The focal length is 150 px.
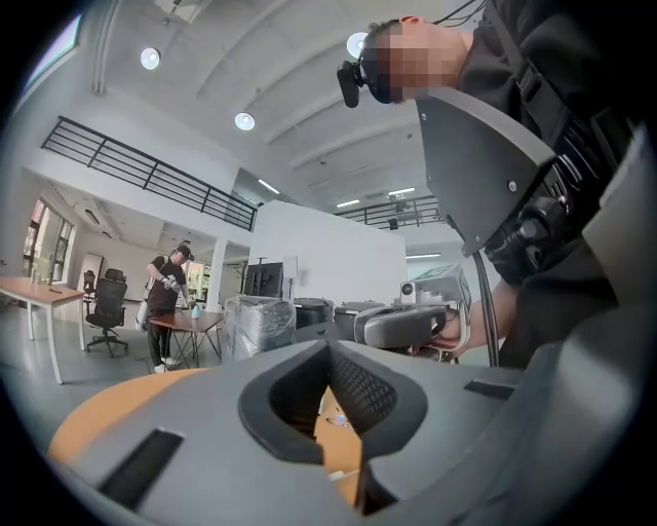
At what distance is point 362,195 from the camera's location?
8209 millimetres

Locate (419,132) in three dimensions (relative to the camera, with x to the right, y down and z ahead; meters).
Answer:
(3.284, -4.618, 4.136)

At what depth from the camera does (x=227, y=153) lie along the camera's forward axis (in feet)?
14.655

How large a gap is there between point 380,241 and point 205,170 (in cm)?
570.5

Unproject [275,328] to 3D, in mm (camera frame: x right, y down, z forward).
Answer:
(-549, 715, 1499)

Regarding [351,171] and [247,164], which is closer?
[247,164]

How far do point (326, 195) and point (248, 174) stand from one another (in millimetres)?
4335

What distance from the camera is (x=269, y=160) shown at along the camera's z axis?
5.809 meters

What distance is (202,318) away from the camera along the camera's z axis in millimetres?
1754

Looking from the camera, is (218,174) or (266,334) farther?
(218,174)

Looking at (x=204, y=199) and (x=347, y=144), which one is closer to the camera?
(x=204, y=199)

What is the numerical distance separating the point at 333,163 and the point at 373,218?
10.743 feet

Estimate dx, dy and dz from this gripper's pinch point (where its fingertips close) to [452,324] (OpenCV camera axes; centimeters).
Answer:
(15.3, 3.0, 5.1)

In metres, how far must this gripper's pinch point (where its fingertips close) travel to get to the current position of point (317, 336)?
1.269

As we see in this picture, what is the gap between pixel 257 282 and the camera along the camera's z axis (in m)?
3.664

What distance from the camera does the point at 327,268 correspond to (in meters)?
3.400

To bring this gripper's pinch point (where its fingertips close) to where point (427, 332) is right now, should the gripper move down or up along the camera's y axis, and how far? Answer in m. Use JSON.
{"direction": "down", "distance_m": 0.034}

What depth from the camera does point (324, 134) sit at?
16.048 feet

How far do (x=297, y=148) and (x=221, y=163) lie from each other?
3.059m

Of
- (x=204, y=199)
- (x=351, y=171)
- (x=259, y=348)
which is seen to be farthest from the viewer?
(x=351, y=171)

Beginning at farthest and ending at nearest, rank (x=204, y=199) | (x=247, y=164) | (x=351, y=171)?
(x=351, y=171)
(x=247, y=164)
(x=204, y=199)

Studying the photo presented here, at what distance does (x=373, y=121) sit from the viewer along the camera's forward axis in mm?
4193

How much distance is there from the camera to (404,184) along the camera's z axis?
685.3 cm

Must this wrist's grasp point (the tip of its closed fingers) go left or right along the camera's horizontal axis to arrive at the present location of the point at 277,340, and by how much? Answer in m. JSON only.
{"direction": "left", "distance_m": 0.535}

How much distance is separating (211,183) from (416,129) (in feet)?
23.836

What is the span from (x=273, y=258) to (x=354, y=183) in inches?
223.37

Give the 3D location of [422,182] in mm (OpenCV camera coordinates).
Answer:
(4626, -3820, 6444)
